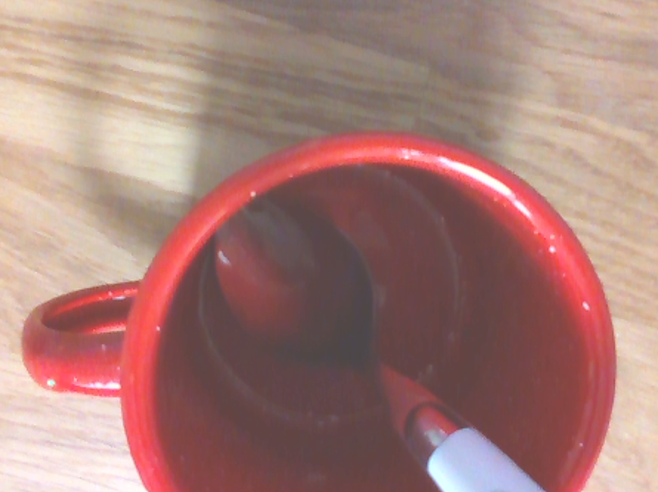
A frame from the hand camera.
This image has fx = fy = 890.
### Give me the range from the camera to the spot at (337, 226). Reply in plain English.
The spot at (337, 226) is at a depth of 21.8cm.

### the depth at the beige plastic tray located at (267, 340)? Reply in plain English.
There isn't a beige plastic tray in this view.

